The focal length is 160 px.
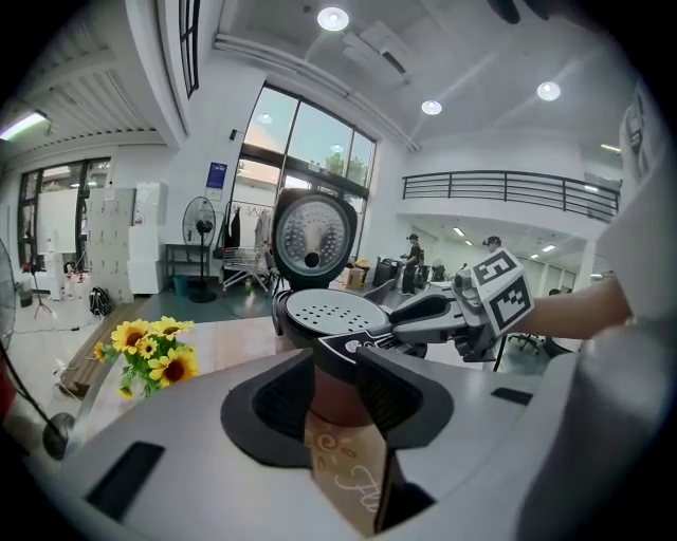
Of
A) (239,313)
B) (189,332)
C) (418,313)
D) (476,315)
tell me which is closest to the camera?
(476,315)

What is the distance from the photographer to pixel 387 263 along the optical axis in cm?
421.0

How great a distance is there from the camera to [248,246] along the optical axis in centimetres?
297.0

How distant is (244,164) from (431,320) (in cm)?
373.8

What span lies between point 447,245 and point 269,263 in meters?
6.696

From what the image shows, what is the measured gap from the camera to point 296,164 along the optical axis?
311.3 centimetres

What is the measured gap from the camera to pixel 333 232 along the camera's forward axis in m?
0.478

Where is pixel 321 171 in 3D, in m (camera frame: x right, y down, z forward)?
(-0.310, -2.399, 3.468)

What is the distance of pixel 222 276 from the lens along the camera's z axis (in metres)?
2.536

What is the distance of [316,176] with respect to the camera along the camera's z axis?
347.5 centimetres

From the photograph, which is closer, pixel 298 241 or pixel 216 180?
pixel 298 241

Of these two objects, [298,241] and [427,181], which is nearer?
[298,241]

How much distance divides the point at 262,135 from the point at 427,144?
16.723 feet

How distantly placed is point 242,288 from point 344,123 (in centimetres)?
490.5

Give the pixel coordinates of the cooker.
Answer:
(324, 316)

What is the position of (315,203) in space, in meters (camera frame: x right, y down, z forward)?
(-0.050, -0.187, 0.418)

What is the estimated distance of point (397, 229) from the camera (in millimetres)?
5286

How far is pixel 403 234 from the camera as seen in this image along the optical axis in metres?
5.558
